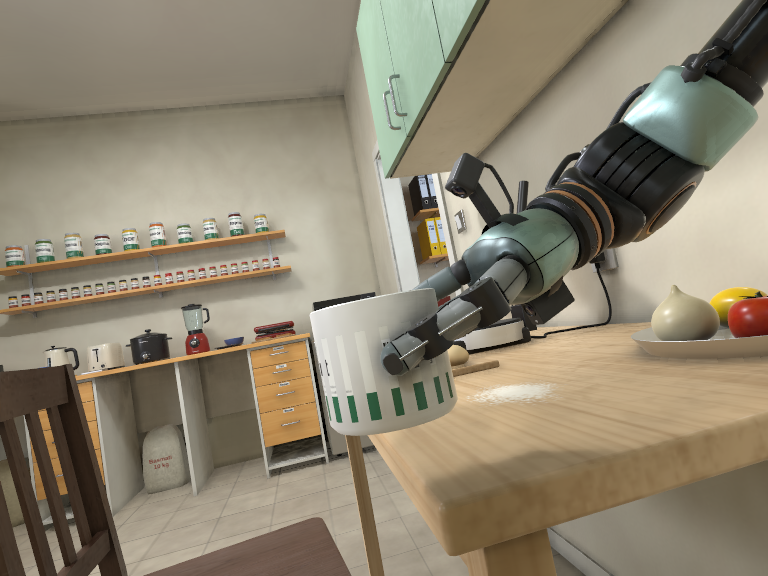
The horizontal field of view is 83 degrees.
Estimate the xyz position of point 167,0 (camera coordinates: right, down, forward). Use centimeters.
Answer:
(-128.9, -171.1, 258.5)

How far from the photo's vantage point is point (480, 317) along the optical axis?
8.80 inches

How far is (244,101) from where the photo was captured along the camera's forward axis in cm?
379.0

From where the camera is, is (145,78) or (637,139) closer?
(637,139)

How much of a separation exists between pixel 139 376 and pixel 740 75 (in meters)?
3.832

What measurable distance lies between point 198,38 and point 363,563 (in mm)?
3246

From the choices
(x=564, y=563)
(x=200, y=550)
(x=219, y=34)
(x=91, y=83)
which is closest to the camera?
(x=564, y=563)

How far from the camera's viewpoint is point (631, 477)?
25.8 cm

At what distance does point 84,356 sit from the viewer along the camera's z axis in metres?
3.351

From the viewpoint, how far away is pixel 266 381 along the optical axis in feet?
9.793

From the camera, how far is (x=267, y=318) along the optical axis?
3634 mm

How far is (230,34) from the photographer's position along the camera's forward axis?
116.46 inches

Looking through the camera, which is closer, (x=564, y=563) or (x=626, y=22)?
(x=626, y=22)

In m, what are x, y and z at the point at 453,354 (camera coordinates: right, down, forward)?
(0.112, 0.107, 0.698)

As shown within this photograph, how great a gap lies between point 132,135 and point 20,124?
2.690ft

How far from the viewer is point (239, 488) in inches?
111.18

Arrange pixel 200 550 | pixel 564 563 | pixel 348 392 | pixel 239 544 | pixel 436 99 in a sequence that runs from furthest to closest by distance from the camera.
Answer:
1. pixel 200 550
2. pixel 564 563
3. pixel 436 99
4. pixel 239 544
5. pixel 348 392

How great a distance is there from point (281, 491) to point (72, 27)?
121.93 inches

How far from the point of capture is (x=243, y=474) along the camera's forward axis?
3.123 m

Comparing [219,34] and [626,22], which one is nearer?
[626,22]

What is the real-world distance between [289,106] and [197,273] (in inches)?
66.13

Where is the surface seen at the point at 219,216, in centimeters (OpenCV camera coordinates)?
(-138.5, -60.2, 365.6)

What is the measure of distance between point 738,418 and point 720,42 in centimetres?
24.1
